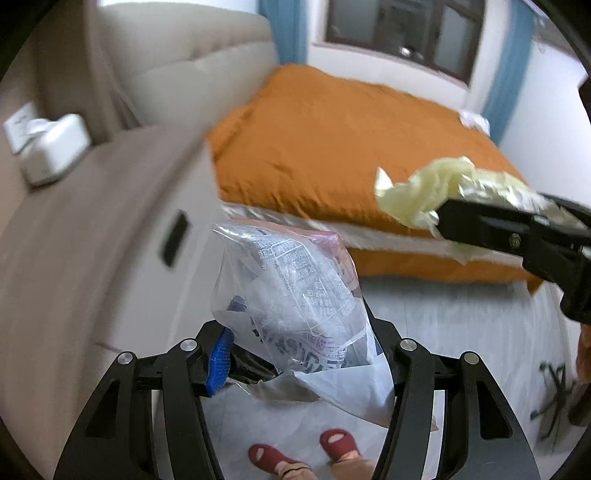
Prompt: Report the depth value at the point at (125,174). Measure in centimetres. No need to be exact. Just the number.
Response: 21

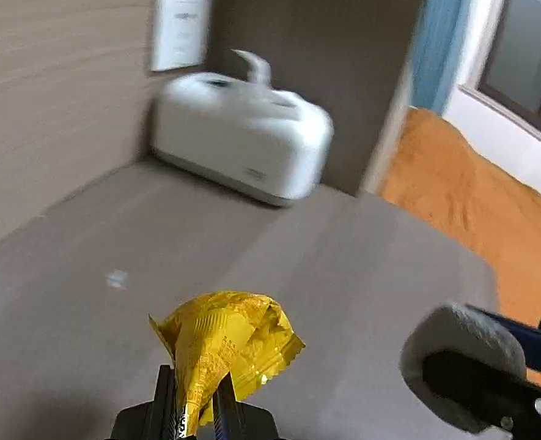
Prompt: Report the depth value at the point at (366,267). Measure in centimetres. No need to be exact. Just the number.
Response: 35

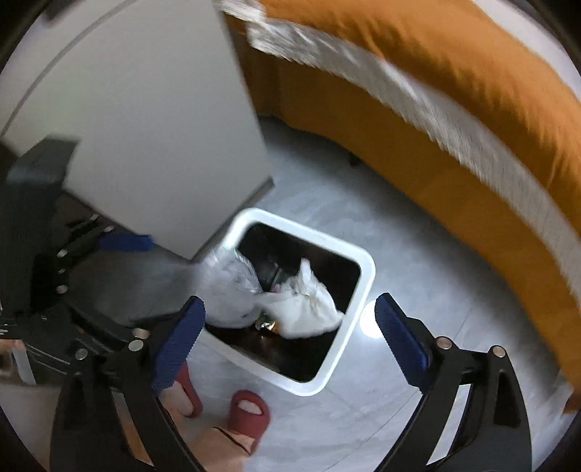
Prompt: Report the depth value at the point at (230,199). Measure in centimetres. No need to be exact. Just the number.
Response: 52

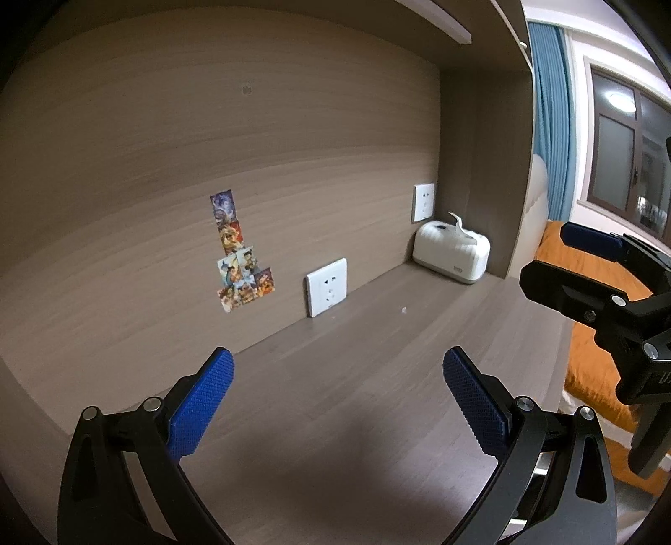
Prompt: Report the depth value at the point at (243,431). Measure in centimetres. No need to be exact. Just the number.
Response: 27

